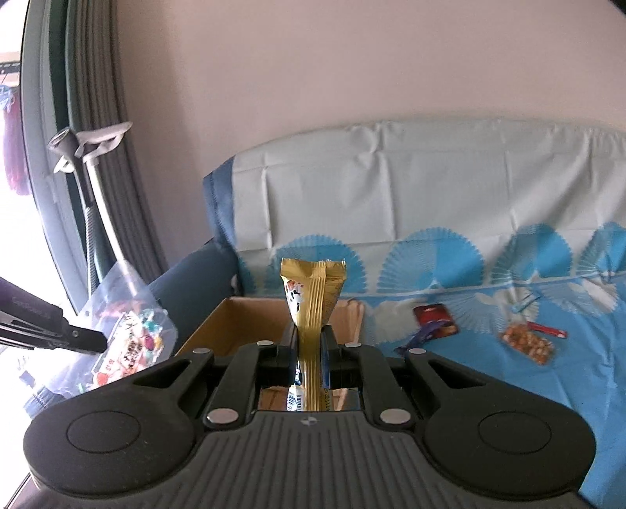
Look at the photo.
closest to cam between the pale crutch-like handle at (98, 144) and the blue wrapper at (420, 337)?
the blue wrapper
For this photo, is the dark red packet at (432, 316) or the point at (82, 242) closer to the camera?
the dark red packet at (432, 316)
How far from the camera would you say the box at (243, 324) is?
61 cm
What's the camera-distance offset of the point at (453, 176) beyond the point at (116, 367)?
42 cm
